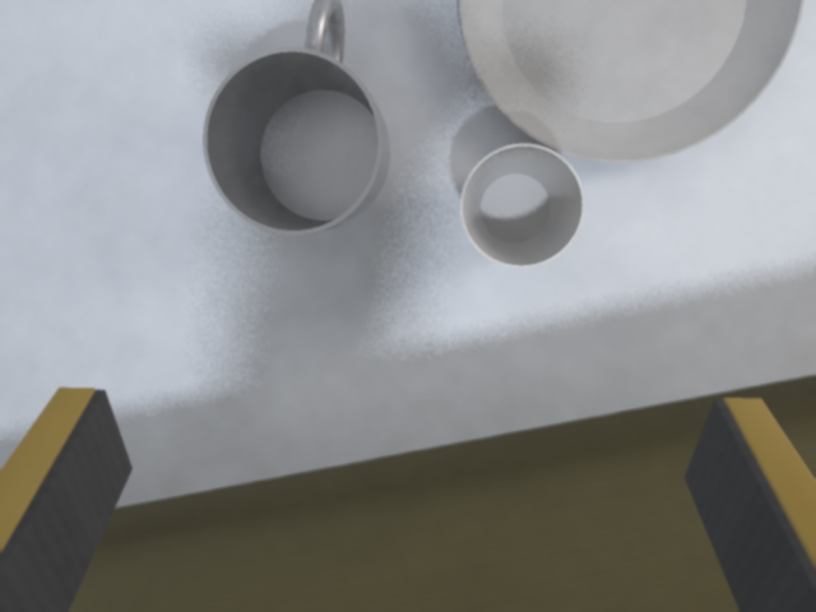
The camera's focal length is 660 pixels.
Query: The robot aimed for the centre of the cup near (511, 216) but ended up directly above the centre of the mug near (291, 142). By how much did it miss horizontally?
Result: 11.5 cm
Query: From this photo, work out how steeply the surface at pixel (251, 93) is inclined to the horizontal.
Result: 86°
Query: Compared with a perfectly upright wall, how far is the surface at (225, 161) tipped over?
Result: 2°
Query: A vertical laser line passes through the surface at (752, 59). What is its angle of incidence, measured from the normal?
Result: 33°
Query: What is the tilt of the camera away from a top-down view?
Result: 9°
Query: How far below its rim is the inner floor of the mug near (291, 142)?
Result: 6.6 cm
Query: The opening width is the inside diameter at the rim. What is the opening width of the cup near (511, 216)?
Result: 5.7 cm
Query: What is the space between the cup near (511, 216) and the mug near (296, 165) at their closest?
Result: 4.1 cm
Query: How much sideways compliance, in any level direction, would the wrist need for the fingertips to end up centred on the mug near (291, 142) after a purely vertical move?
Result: 10.6 cm
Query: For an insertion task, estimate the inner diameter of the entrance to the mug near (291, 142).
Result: 8.4 cm
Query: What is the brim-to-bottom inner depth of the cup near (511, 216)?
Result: 5.6 cm
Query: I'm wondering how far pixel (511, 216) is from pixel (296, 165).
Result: 12.8 cm
